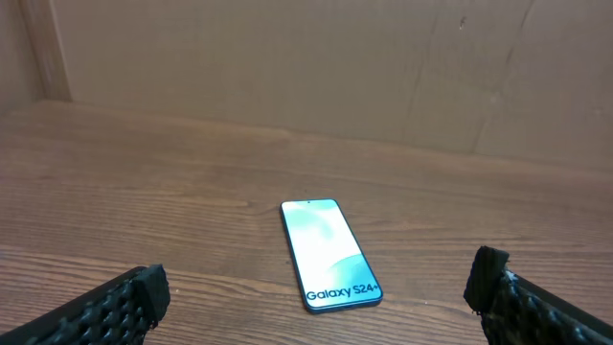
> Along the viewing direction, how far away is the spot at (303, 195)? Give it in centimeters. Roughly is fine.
42
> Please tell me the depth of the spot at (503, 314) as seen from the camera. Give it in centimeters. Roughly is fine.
8
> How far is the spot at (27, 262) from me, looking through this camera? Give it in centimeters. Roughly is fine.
29
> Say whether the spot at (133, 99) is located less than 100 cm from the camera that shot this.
Yes.
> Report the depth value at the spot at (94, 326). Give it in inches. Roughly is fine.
3
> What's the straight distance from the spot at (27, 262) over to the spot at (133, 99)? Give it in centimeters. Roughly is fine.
37
